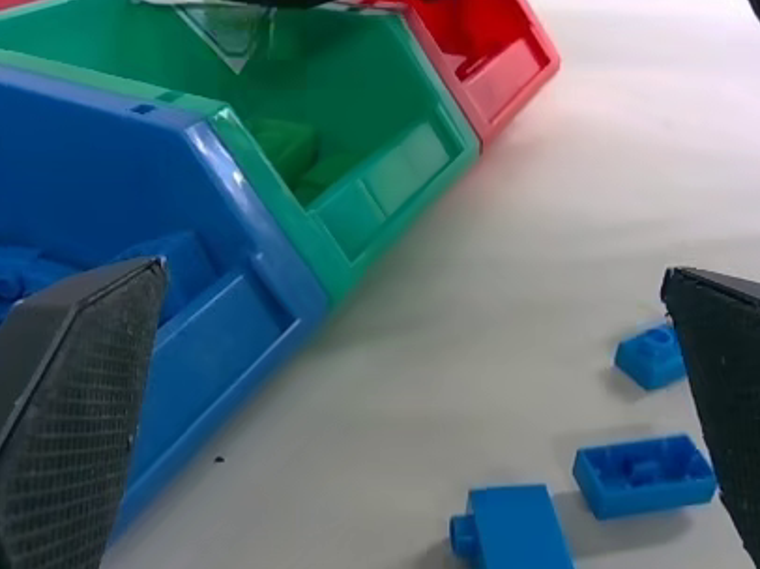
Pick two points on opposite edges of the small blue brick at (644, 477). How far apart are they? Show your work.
True size ≈ 1.8 cm
Edge pixels: (639, 440), (649, 511)
Apparent size = sqrt((649 - 639)^2 + (511 - 440)^2) = 72 px
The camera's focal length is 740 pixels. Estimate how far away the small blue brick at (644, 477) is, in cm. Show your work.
Depth = focal length * true size / apparent size = 740 * 1.8 / 72 = 18.5 cm
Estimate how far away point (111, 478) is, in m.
0.080
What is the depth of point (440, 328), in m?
0.256
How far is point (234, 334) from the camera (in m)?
0.195
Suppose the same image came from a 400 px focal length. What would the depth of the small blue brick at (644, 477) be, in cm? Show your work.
Depth = focal length * true size / apparent size = 400 * 1.8 / 72 = 10.0 cm
